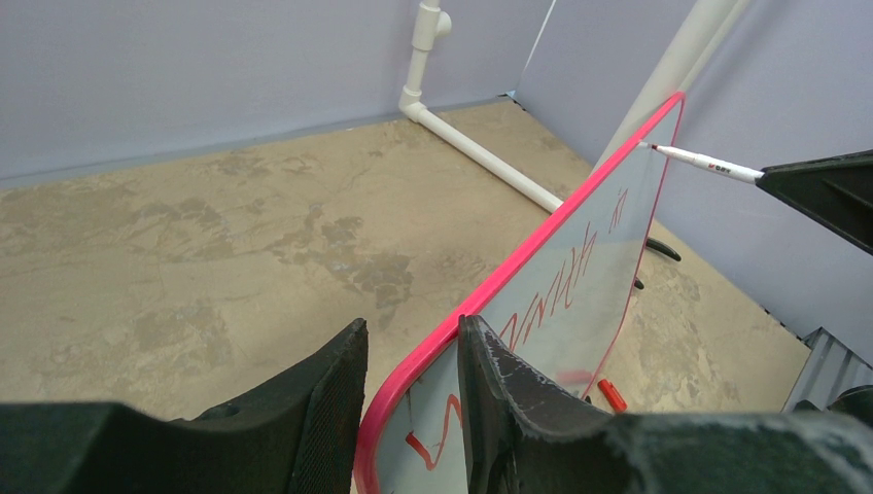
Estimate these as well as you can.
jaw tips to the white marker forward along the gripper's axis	7.3 in.
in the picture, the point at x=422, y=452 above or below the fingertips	Below.
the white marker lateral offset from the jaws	Right 8.0 in.
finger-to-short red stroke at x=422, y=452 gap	2.0 in.
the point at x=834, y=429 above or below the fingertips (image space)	Below.
